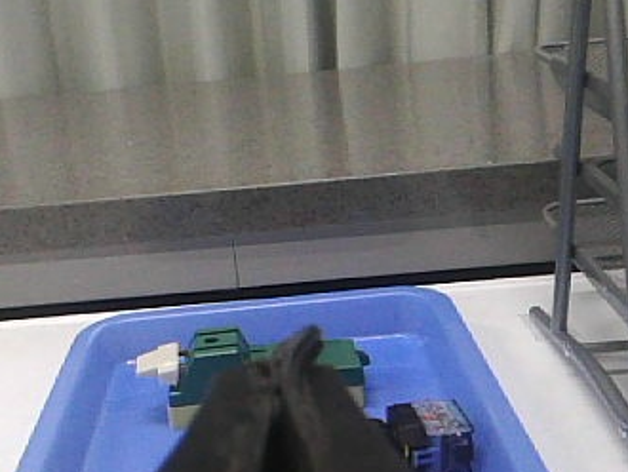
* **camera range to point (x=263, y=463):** 10 centimetres
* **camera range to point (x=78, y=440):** 55 centimetres
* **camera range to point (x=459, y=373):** 56 centimetres
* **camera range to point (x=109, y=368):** 64 centimetres
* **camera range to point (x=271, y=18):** 126 centimetres
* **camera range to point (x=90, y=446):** 55 centimetres
